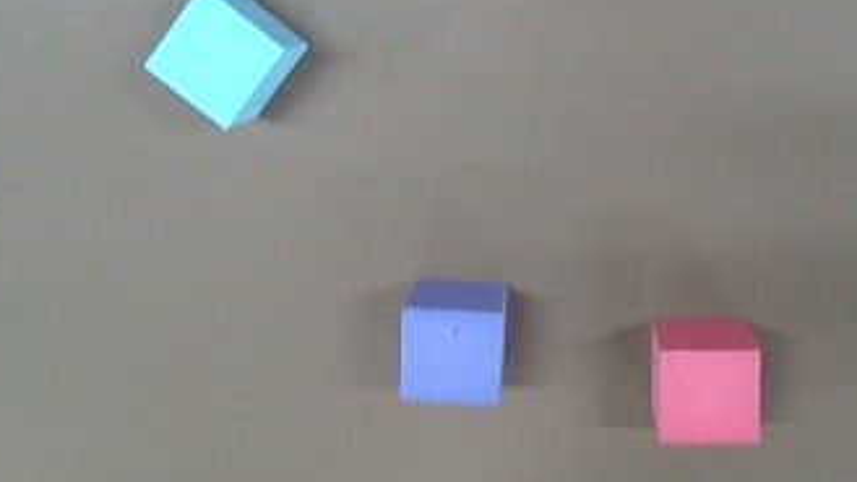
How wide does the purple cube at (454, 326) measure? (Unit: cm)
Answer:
Around 6.1 cm
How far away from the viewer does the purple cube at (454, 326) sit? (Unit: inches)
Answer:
Around 23.8 in
